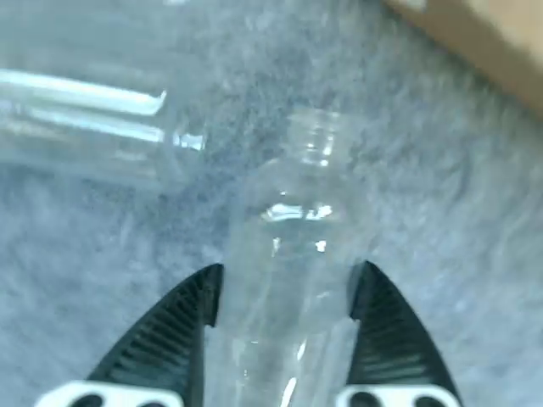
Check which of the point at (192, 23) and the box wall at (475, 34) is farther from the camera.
the point at (192, 23)
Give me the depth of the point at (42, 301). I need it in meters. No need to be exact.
approx. 0.16 m
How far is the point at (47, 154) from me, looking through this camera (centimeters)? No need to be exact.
approx. 15 cm
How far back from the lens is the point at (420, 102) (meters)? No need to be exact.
approx. 0.13 m
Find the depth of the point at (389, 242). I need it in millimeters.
approx. 138 mm
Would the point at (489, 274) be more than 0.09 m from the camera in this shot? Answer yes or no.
yes
